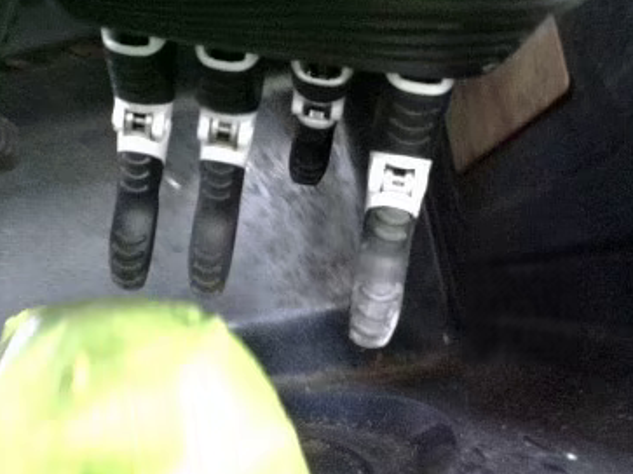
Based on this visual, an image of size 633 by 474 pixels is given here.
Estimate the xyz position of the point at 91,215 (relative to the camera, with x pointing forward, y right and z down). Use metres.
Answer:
(0.331, -0.121, -0.011)

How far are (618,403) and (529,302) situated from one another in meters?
0.07

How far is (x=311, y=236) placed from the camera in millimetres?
326

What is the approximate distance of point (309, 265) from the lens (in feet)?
1.06

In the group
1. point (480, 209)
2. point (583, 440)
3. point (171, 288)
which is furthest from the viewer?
point (171, 288)

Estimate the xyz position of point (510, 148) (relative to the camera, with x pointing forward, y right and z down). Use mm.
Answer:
(189, 59, -26)

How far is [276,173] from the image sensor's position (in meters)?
0.33

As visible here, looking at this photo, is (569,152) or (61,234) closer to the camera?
(569,152)

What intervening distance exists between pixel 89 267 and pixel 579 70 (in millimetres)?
270

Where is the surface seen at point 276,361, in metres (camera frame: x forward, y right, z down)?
(0.305, -0.019, 0.060)

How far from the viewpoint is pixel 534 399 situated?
16.2 cm

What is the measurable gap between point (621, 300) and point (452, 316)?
148 millimetres

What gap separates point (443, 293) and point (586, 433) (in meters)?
0.17

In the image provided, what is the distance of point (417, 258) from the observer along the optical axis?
30.0cm

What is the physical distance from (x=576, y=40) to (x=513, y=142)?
0.05 metres

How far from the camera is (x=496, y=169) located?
0.671 ft

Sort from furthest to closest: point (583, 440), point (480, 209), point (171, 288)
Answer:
point (171, 288)
point (480, 209)
point (583, 440)

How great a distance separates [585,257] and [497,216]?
6.2 cm

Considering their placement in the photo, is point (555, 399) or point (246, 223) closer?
point (555, 399)

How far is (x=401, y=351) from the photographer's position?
0.29 meters

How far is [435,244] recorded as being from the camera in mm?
295

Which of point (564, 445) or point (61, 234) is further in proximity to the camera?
point (61, 234)

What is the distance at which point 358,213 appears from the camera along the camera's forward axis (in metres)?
0.32
